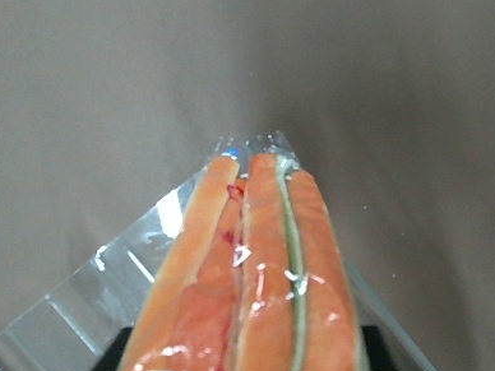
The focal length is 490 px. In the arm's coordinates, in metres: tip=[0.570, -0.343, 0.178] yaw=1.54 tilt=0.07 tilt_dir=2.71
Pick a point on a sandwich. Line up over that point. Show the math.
Sandwich: pixel (241, 339)
Where the gripper would land: (254, 341)
Gap right in the picture: about -0.001 m
Gap up in the picture: about 0.019 m
Picture right, in the arm's axes = (cos(yaw), sin(yaw)) = (cos(1.54), sin(1.54)) = (0.031, 1.000)
Picture up, in the arm's axes = (-sin(yaw), cos(yaw)) = (-1.000, 0.031)
Move = gap right * picture right + gap up * picture up = -0.001 * (0.031, 1.000) + 0.019 * (-1.000, 0.031) = (-0.019, 0.000) m
Goal = tip + move = (0.570, -0.343) + (-0.019, 0.000) = (0.551, -0.343) m
Distance to move = sqrt((-0.019)^2 + 0.000^2) = 0.019 m
Lined up already (within 0.02 m)? 0.019 < 0.02, so yes
